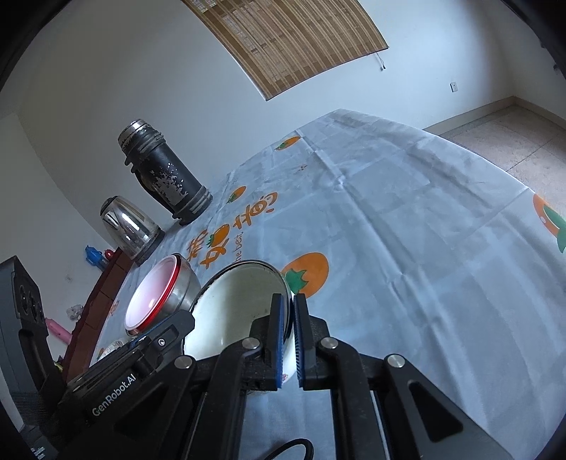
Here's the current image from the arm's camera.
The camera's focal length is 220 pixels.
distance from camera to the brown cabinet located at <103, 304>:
59.9in
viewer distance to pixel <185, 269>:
9.2in
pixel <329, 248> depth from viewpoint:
8.3in
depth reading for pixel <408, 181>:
8.2in
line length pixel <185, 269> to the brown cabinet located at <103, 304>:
86.5in
